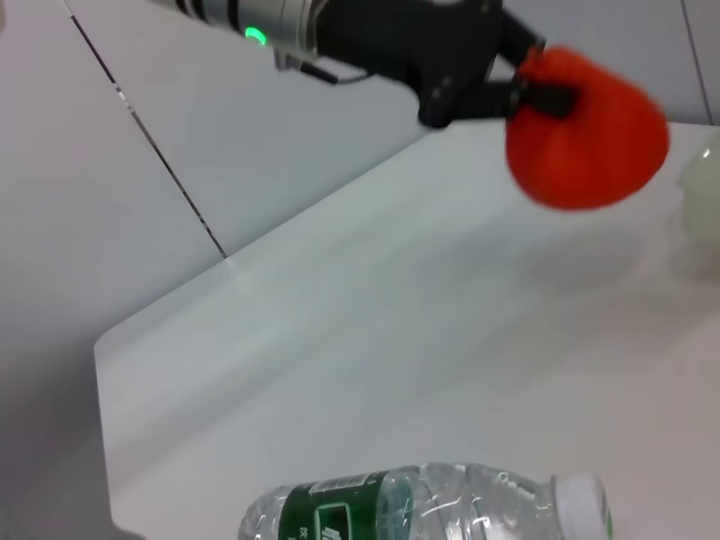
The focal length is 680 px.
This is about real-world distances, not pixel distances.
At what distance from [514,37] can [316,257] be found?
1.317 ft

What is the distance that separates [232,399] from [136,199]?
358 mm

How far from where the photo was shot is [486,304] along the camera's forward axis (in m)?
0.528

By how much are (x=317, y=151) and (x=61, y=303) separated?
369 mm

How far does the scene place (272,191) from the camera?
89.6 cm

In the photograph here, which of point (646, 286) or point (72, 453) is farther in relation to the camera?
point (72, 453)

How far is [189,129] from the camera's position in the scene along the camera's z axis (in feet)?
2.729

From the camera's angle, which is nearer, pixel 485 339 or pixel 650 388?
pixel 650 388

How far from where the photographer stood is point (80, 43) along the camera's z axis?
0.759 meters

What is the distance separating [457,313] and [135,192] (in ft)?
1.543

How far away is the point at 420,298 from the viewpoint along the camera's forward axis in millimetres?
581

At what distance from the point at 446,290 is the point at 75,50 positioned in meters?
0.502

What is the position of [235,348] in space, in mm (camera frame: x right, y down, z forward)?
(-126, 73, 652)

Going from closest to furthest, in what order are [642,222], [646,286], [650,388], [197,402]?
[650,388], [646,286], [642,222], [197,402]

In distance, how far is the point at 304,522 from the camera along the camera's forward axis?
1.061 feet

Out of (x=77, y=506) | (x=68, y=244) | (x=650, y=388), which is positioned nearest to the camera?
(x=650, y=388)

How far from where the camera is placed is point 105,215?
817mm

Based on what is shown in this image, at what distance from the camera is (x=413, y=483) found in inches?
12.62

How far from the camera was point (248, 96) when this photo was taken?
2.786ft

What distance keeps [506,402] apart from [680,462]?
11.2cm

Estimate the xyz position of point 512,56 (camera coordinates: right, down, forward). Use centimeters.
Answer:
(8.6, -12.8, 40.9)

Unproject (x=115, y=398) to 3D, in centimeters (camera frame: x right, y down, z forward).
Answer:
(-24.7, 12.5, 67.3)
